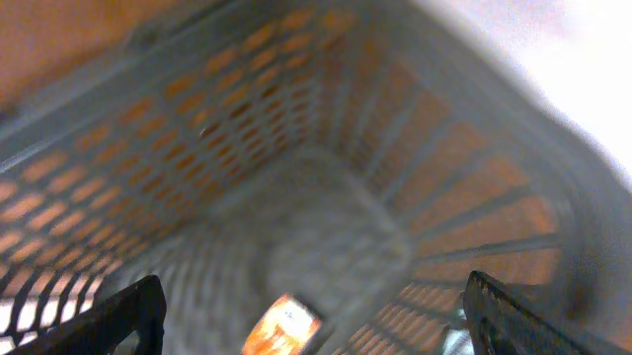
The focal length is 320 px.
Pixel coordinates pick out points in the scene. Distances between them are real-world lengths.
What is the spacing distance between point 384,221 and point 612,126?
13.77 inches

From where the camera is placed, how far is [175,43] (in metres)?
0.238

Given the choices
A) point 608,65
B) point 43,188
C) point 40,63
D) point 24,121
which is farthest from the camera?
point 608,65

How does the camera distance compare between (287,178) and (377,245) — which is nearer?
(377,245)

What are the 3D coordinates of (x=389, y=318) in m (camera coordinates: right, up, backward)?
(0.085, -0.164, -0.373)

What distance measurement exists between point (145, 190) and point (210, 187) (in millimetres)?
83

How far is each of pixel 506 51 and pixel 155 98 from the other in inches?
19.81

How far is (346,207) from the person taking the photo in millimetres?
425

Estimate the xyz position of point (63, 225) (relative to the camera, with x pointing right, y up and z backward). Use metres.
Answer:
(-0.238, -0.044, -0.298)

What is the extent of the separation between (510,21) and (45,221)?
61.2cm

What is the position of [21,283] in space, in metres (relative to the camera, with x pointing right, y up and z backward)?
(-0.280, -0.100, -0.301)

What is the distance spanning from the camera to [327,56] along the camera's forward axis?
12.23 inches

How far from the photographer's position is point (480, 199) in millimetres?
257

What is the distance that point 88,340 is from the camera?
0.210 feet

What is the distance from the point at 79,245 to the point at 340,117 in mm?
309

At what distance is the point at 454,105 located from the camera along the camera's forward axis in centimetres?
22.4

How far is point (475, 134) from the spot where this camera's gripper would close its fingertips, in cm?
18.2

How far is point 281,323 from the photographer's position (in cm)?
36.8

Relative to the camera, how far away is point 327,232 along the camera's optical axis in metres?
0.416

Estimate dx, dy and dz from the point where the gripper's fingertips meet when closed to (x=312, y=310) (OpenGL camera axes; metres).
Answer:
(-0.005, -0.125, -0.289)

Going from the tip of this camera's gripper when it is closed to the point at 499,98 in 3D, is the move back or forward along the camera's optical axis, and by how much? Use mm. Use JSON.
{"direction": "forward", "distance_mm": 95}

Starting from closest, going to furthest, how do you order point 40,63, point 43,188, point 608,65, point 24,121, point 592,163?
point 592,163 < point 24,121 < point 43,188 < point 40,63 < point 608,65

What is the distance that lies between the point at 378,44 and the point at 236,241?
289 millimetres

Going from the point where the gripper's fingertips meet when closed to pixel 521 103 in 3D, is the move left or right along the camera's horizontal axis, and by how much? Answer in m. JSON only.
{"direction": "right", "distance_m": 0.119}

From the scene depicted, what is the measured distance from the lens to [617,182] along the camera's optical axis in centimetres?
17.4

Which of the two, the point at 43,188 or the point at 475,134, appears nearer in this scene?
the point at 475,134

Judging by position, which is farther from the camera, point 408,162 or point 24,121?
point 408,162
